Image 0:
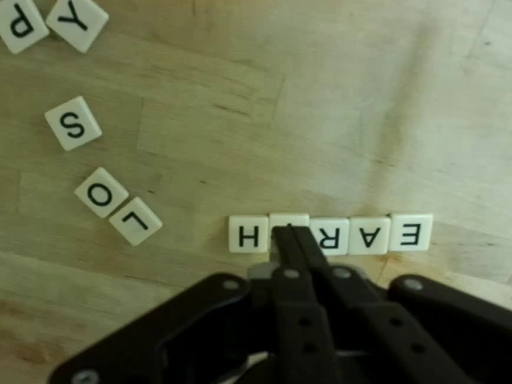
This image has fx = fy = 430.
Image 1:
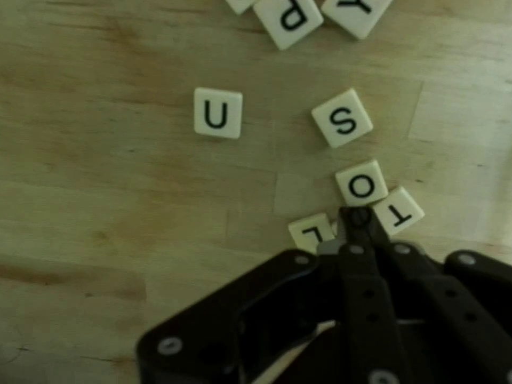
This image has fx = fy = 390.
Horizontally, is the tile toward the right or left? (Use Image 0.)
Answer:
left
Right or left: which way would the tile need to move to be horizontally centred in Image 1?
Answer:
left
